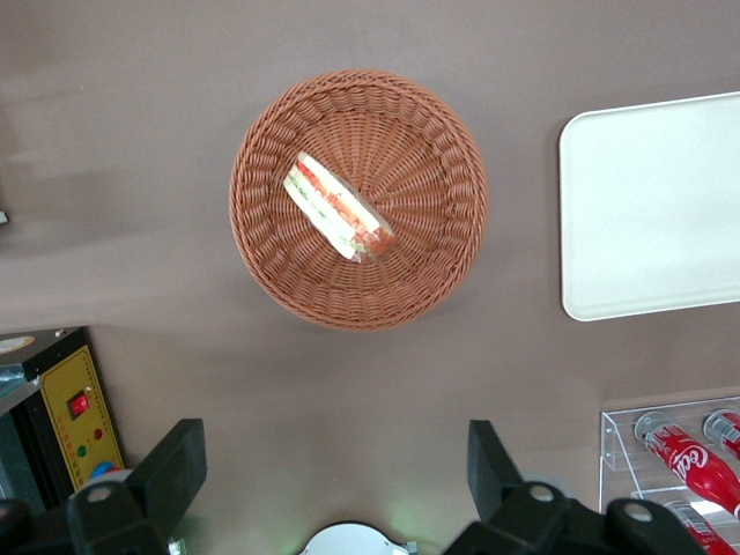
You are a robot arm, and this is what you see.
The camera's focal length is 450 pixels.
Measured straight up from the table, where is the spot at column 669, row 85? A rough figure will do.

Its height is 0 centimeters.

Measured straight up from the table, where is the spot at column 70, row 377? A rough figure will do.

It's 6 centimeters up.

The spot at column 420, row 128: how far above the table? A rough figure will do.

Its height is 2 centimeters.

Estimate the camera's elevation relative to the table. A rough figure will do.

It's 57 centimeters up.

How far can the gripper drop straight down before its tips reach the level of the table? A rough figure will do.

The tips are 42 centimeters up.

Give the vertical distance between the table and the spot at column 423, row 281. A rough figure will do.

It's 3 centimeters up.

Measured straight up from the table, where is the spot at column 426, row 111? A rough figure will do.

It's 5 centimeters up.

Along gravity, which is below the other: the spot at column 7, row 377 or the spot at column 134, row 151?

The spot at column 134, row 151 is lower.

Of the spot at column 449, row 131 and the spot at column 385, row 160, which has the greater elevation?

It's the spot at column 449, row 131.

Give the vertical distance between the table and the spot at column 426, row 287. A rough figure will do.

It's 4 centimeters up.

